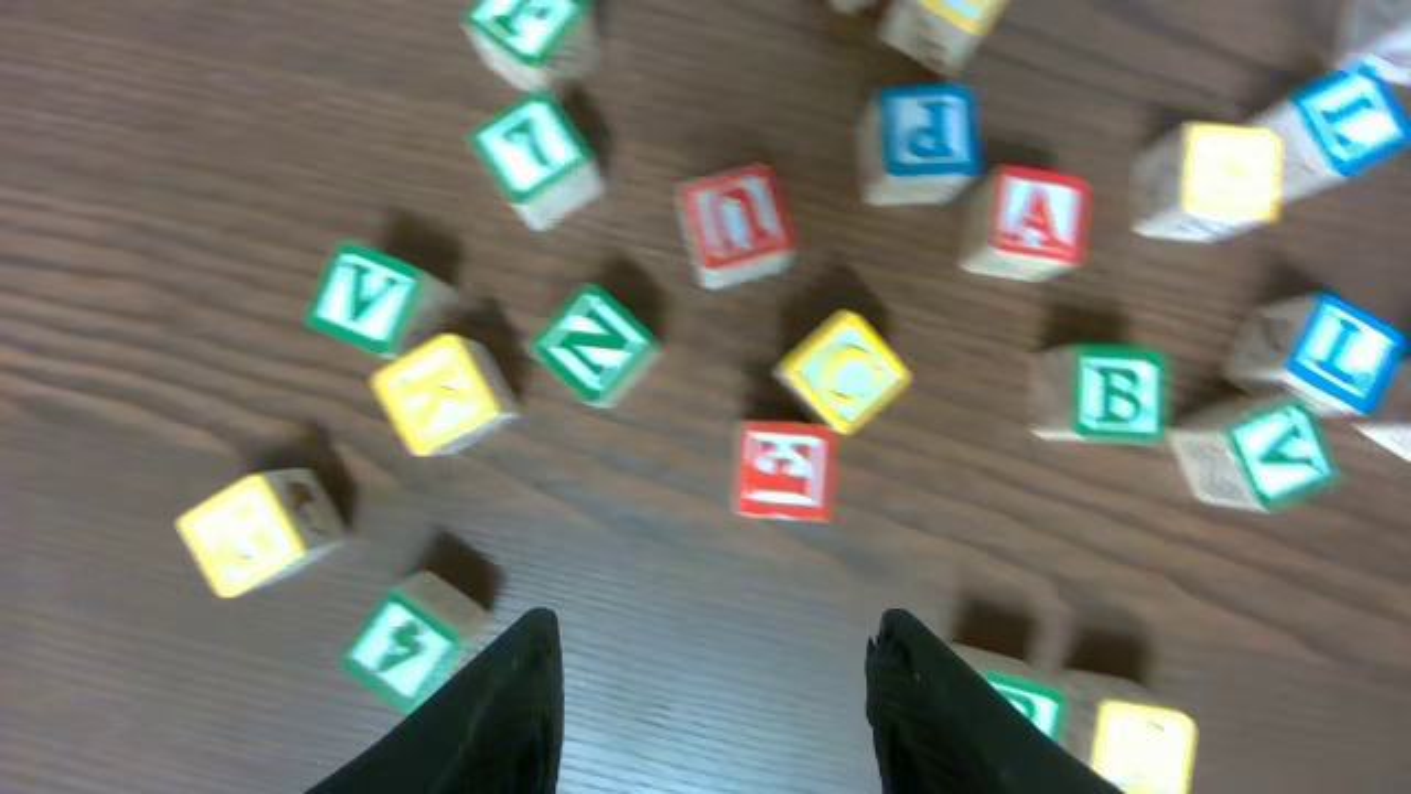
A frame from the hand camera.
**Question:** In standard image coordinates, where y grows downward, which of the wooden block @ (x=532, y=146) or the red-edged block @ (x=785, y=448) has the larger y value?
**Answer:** the red-edged block

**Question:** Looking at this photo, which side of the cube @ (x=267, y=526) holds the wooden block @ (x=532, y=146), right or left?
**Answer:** right

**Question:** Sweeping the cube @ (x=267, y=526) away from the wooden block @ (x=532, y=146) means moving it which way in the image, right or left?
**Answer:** left

